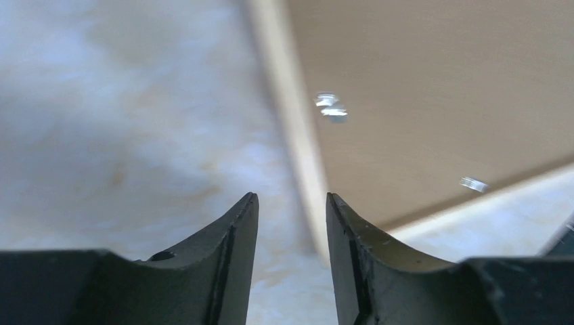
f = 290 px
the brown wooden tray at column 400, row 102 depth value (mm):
208
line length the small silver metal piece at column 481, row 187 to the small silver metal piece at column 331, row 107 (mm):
159
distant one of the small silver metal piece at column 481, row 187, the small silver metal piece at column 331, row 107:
small silver metal piece at column 481, row 187
